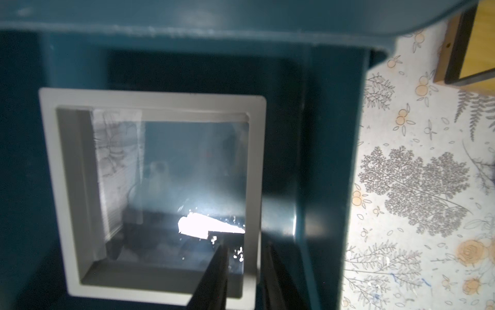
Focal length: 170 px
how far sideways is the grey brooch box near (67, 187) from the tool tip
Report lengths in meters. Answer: That's 0.098 meters to the left.
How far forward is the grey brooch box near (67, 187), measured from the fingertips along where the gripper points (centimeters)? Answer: Around 1.4 centimeters forward.
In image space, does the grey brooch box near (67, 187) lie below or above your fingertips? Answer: In the picture, the grey brooch box near (67, 187) is above the fingertips.
